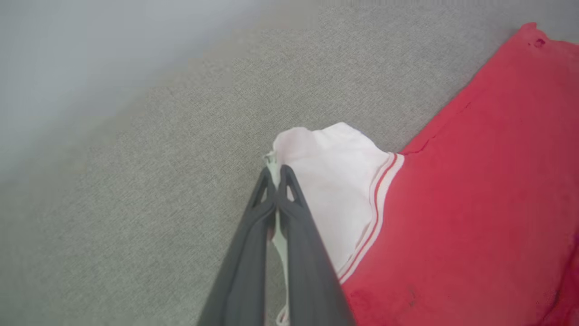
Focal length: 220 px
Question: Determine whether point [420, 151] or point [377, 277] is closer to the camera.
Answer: point [377, 277]

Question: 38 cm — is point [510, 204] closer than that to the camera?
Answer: Yes

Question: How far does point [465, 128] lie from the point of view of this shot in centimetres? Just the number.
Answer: 22.0

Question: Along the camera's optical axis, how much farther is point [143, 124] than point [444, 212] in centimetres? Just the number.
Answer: 4.5

